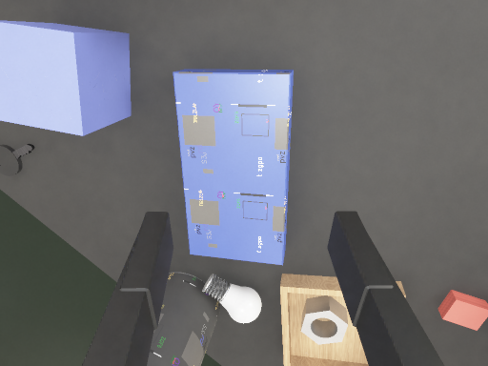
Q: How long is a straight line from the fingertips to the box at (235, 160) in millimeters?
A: 104
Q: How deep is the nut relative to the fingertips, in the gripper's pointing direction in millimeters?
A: 71
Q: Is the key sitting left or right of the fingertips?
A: left
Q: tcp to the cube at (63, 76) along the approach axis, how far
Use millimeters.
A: 97
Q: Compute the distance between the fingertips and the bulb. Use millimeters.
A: 164
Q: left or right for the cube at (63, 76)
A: left
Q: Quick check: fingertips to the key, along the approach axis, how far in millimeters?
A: 157
